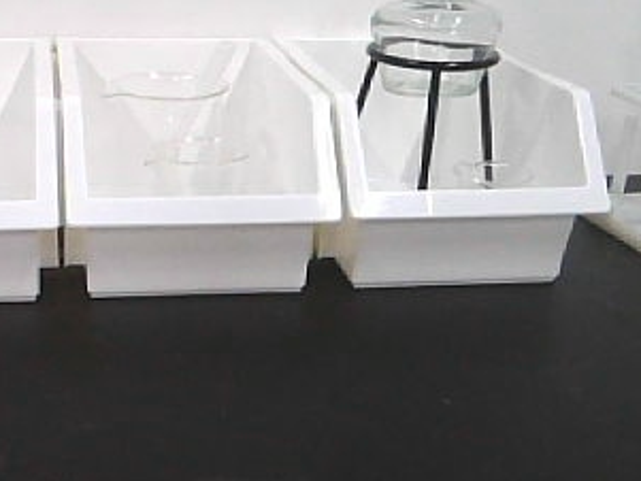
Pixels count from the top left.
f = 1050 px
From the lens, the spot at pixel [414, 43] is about 655mm away.
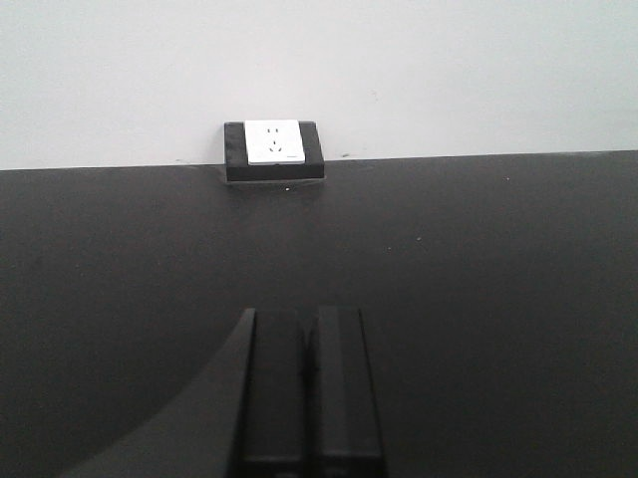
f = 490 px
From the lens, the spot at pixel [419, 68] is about 806mm away.
